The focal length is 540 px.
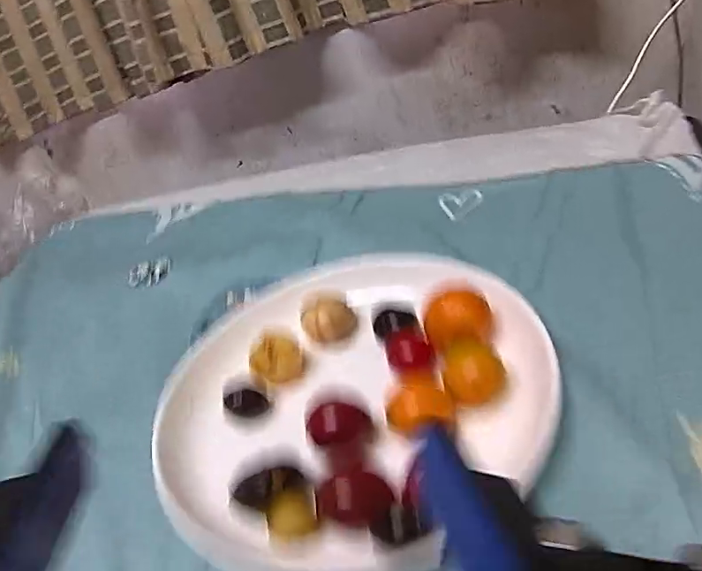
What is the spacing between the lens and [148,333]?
0.468 meters

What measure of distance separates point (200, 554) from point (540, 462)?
202 millimetres

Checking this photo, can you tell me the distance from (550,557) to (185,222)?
612mm

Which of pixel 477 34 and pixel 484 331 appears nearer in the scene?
pixel 484 331

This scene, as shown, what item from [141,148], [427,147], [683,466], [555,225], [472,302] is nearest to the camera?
[683,466]

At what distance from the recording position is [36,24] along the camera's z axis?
974mm

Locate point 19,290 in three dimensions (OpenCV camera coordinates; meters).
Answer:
(-0.424, 0.006, 0.607)

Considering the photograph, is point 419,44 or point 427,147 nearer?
point 427,147

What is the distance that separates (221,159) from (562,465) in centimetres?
107.1

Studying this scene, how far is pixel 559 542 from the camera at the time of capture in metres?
0.080

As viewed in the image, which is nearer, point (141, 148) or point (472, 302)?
point (472, 302)

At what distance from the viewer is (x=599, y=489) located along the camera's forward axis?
0.251 m

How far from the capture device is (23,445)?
1.260 feet

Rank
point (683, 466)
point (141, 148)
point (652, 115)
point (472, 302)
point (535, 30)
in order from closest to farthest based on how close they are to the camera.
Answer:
point (683, 466), point (472, 302), point (652, 115), point (535, 30), point (141, 148)

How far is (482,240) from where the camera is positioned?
452 mm

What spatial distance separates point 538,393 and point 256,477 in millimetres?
163

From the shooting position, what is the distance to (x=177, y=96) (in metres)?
1.092

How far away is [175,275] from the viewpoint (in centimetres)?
53.0

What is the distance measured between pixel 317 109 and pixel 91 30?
48.8cm

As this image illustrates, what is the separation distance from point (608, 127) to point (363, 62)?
59.8 cm

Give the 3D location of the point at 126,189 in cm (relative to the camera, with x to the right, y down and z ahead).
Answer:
(-55.6, -24.3, 126.3)

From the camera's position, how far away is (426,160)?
59.2 centimetres

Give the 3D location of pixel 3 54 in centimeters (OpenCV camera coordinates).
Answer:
(-76.3, -53.4, 96.0)
